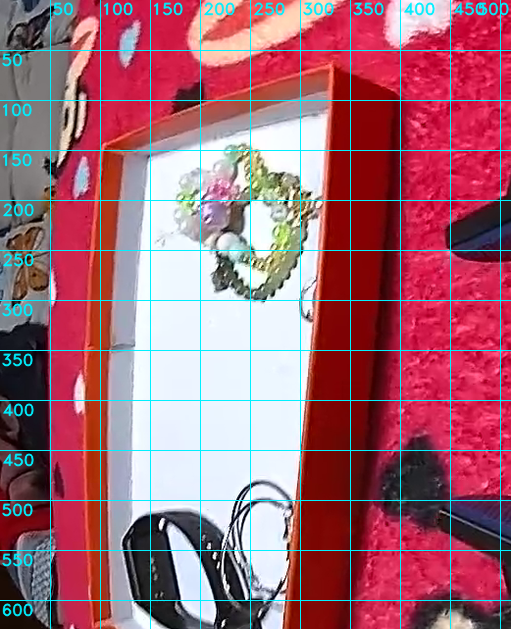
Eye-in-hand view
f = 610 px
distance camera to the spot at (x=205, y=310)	28.5 cm
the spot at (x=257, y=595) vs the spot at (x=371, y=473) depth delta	4.8 cm
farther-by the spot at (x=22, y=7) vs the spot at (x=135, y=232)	123.2 cm
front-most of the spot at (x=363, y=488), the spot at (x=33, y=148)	The spot at (x=363, y=488)
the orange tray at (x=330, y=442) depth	18.8 cm
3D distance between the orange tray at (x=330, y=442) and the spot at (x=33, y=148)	165.2 cm
